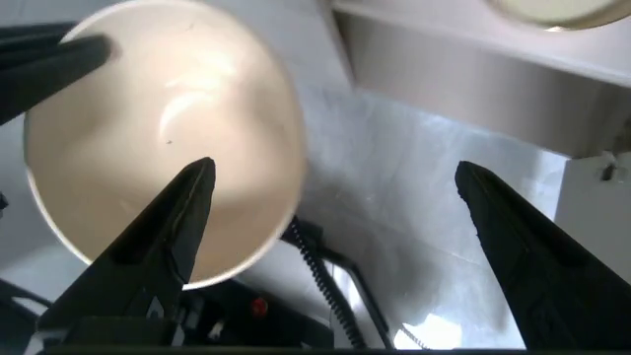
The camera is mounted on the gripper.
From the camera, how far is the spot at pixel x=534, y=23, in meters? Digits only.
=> 0.276
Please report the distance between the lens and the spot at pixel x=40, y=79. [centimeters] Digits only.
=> 14.9
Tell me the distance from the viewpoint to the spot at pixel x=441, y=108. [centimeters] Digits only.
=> 55.2
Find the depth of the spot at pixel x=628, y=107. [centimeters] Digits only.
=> 41.0
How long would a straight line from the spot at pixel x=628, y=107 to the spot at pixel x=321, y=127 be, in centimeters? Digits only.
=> 50.1
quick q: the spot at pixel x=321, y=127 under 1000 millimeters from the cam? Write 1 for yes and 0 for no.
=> 1
